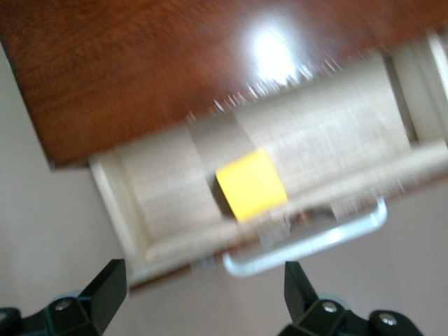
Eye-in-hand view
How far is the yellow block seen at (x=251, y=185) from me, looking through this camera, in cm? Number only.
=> 27.1
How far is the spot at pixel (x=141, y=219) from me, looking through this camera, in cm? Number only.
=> 28.7
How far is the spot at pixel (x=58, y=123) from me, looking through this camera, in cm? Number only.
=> 21.5
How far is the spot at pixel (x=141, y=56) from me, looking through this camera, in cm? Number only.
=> 21.2
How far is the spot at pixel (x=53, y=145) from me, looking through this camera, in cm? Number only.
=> 21.6
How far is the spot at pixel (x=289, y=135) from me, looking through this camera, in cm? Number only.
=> 29.3
